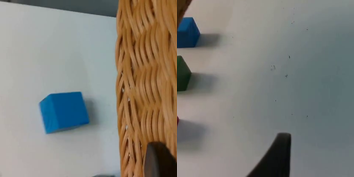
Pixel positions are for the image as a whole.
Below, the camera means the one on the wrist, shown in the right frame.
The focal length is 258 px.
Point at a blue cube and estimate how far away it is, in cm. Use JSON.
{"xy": [184, 33], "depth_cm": 57.0}
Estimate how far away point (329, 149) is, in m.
0.42
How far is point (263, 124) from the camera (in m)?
0.46
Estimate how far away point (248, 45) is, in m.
0.60
